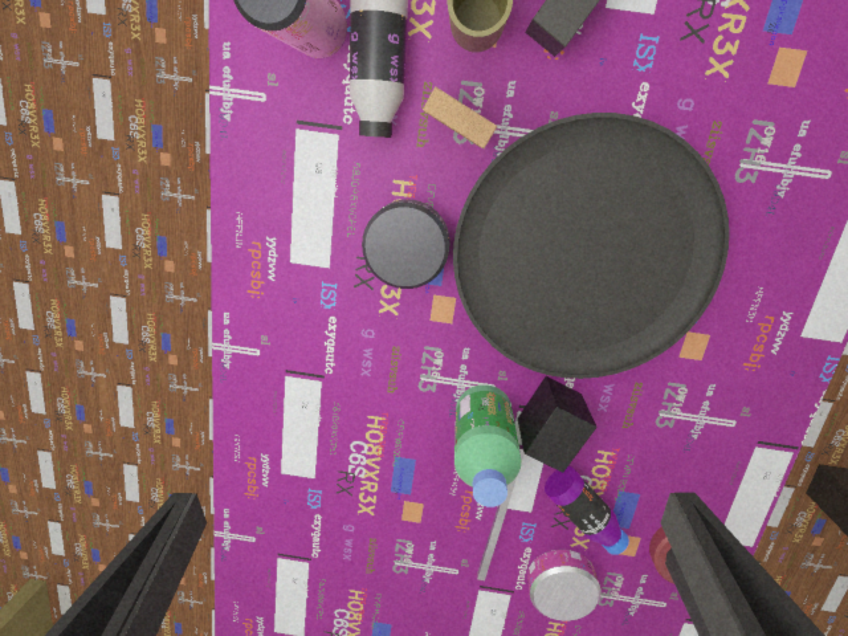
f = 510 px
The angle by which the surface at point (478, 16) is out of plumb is 90 degrees.
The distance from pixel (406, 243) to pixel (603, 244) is 8 inches.
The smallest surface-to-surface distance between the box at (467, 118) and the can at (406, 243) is 3 inches.
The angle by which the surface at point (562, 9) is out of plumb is 90 degrees.
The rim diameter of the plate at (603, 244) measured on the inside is 10 inches.
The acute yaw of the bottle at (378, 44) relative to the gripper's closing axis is 85 degrees.
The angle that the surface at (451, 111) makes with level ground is 0 degrees.
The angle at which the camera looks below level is 70 degrees.
